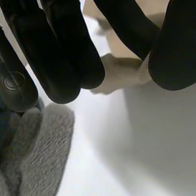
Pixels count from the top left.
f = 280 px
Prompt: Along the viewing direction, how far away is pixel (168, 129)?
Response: 18 centimeters

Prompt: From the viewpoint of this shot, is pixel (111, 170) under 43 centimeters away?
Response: yes

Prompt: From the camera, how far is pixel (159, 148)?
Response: 18 centimeters

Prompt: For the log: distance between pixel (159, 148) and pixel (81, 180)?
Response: 7 centimeters

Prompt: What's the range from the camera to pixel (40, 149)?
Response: 25 centimeters

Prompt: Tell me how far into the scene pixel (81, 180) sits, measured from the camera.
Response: 22 centimeters

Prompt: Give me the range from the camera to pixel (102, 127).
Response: 24 centimeters

